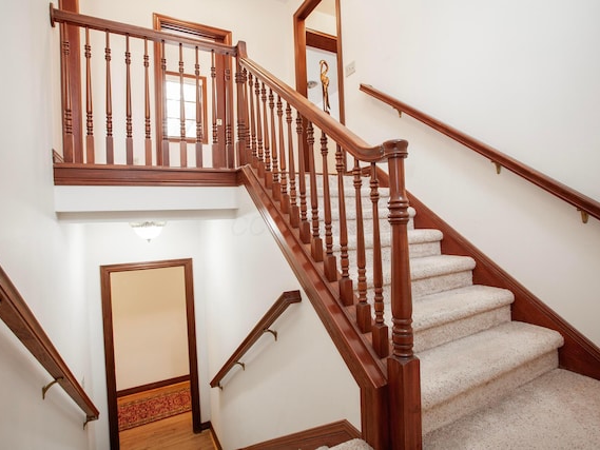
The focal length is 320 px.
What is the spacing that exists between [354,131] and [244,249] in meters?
1.71

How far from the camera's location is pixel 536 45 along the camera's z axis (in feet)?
5.70

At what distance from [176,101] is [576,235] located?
4.08 metres

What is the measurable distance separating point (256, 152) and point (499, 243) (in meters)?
1.63

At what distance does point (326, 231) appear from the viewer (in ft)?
4.53

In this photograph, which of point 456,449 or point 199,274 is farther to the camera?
point 199,274

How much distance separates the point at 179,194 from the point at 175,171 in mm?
162

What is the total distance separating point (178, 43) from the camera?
2262mm

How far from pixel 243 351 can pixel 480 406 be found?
1446 mm

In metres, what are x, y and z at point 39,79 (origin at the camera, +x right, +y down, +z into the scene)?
(-1.31, -0.73, 1.60)

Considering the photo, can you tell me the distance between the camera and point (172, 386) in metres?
5.07

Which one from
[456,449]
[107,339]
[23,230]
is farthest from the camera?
[107,339]

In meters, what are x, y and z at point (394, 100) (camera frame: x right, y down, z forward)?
(0.75, -0.99, 2.54)

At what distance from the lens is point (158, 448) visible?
12.6ft

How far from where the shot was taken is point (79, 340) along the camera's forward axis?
2583mm

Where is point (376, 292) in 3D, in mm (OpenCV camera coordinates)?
(277, 243, 1150)

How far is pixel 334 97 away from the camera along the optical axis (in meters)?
5.29

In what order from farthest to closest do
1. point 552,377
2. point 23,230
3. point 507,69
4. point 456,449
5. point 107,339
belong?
point 107,339 > point 507,69 > point 552,377 > point 23,230 > point 456,449

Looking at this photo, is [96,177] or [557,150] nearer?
[557,150]

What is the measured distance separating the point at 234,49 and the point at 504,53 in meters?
1.78

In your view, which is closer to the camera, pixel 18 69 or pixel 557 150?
pixel 18 69

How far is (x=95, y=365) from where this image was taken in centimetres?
341

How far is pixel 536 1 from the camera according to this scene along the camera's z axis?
1.73m
